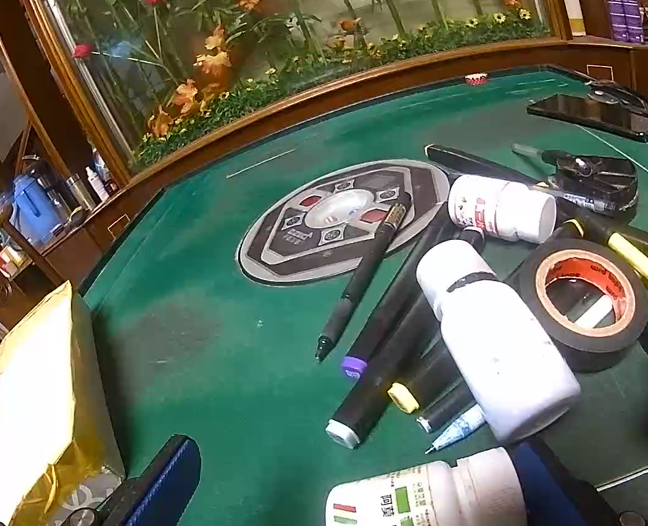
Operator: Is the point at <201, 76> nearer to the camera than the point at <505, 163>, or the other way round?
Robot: That would be the point at <505, 163>.
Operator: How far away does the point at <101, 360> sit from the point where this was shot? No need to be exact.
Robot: 30 centimetres from the camera.
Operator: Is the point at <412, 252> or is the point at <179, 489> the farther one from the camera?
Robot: The point at <412, 252> is deeper.
